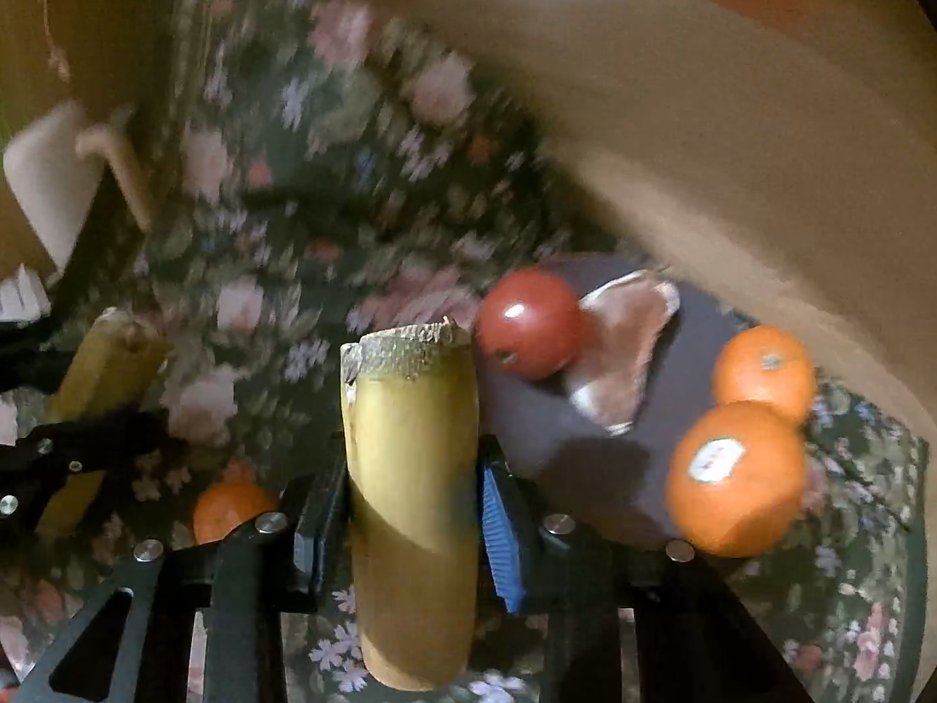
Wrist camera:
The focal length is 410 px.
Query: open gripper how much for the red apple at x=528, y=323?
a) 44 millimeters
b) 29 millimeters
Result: a)
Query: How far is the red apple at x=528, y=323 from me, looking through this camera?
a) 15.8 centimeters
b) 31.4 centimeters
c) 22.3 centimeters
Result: a)
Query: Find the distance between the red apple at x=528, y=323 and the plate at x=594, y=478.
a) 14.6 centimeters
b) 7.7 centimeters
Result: b)
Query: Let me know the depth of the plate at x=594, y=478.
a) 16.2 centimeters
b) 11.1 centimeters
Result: a)
